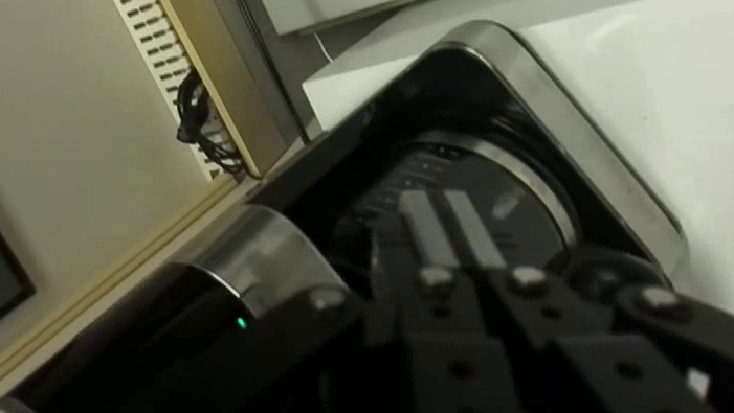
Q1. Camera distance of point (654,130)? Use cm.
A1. It's roughly 46.1 centimeters from the lens.

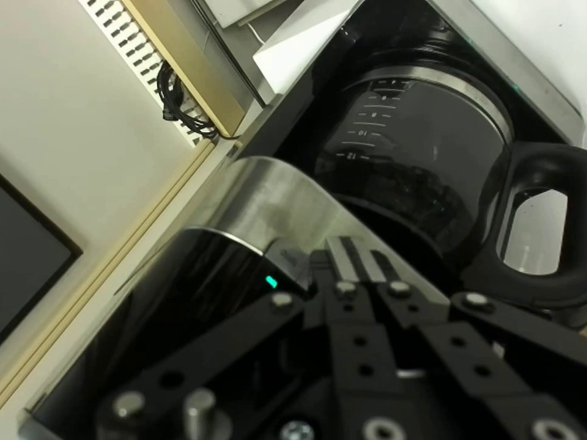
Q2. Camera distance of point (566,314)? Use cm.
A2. It's roughly 23.3 centimeters from the lens.

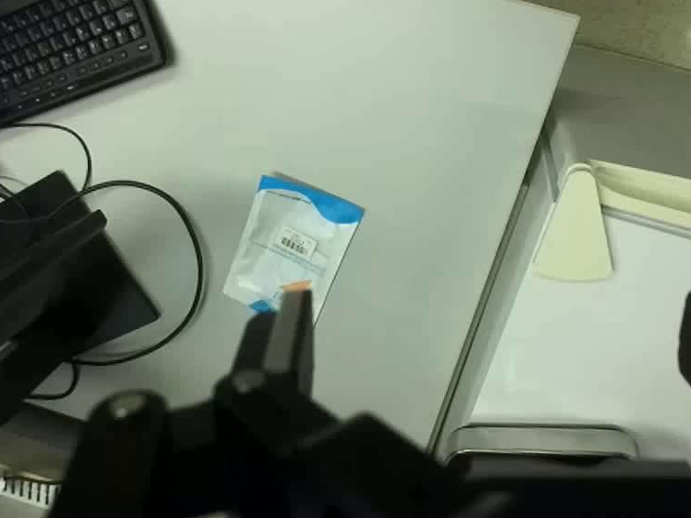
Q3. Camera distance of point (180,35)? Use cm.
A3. It's roughly 77.8 centimeters from the lens.

